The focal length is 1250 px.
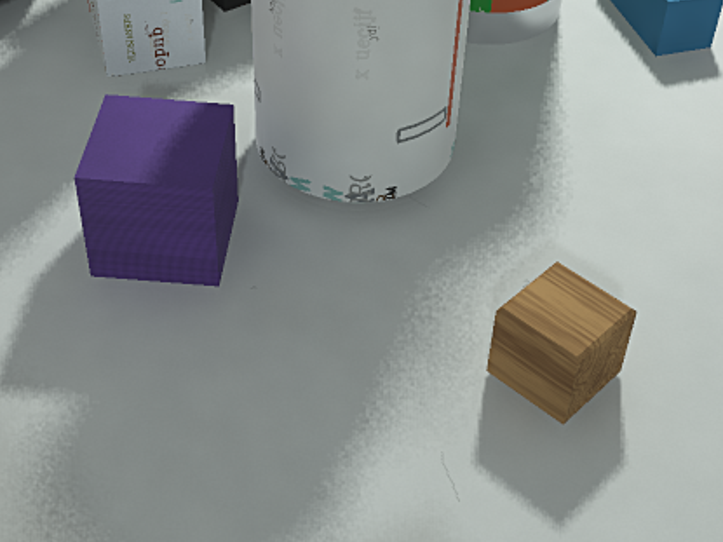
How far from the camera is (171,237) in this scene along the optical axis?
0.39 metres

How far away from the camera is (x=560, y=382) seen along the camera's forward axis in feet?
1.16

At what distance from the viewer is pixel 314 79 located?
39.1cm

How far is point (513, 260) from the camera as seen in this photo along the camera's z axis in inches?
16.30

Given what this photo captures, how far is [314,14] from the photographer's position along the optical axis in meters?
0.37

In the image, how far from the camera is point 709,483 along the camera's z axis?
35.2 cm

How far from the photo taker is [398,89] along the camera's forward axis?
0.39m

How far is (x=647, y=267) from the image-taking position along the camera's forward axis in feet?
1.36
